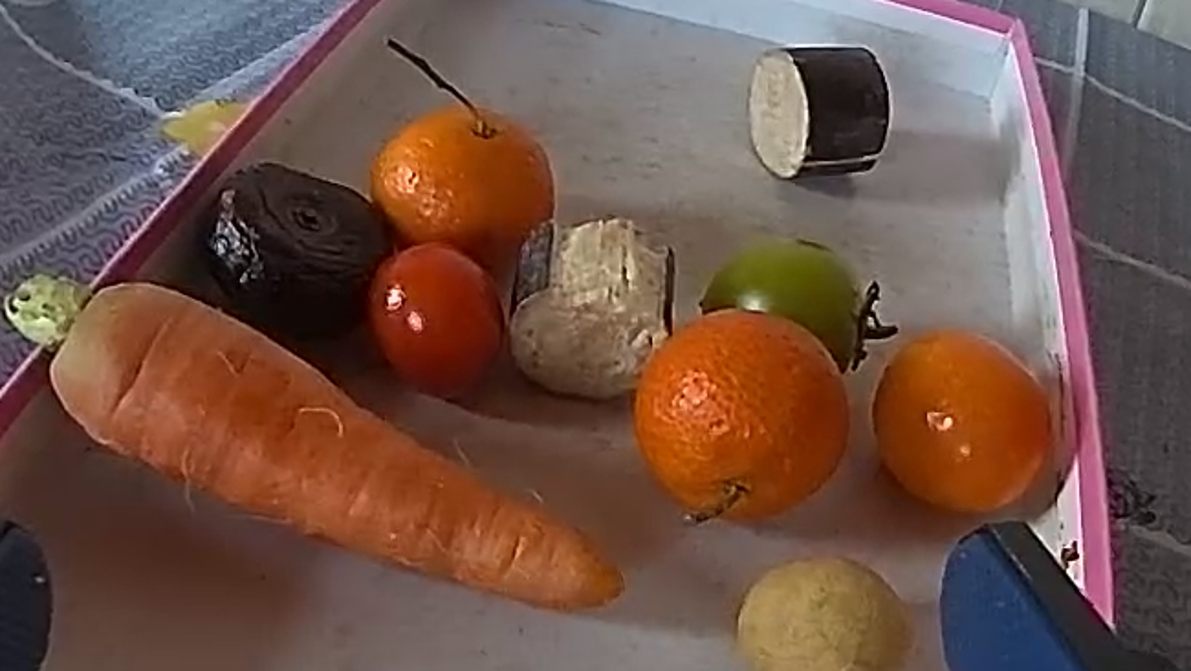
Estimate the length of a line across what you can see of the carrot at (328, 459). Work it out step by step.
Real size ≈ 9.9 cm
Edge pixels: (66, 332), (611, 598)
Size in the image = sqrt((611 - 66)^2 + (598 - 332)^2) = 606 px
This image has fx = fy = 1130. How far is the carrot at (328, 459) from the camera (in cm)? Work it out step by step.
Distance = focal length * real size / size in the image = 1130 * 9.9 / 606 = 18.5 cm
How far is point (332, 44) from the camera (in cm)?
28.7
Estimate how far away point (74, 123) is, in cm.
28.5
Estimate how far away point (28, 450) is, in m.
0.182
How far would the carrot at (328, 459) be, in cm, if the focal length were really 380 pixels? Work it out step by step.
Distance = focal length * real size / size in the image = 380 * 9.9 / 606 = 6.2 cm
